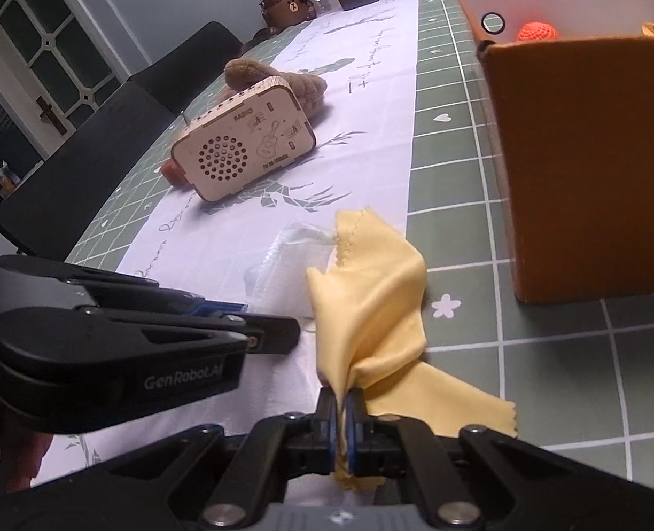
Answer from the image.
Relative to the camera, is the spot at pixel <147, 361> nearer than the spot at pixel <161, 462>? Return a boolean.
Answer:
false
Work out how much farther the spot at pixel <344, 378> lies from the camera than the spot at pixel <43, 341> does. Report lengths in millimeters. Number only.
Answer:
43
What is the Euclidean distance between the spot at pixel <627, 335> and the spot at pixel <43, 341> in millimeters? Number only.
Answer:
212
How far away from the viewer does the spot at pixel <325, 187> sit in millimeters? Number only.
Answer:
307
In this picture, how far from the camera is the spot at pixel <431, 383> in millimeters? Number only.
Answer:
142
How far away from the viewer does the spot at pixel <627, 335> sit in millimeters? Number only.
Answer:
135
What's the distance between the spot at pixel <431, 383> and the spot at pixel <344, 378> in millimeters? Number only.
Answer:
35
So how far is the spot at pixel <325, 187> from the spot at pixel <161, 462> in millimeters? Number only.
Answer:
259
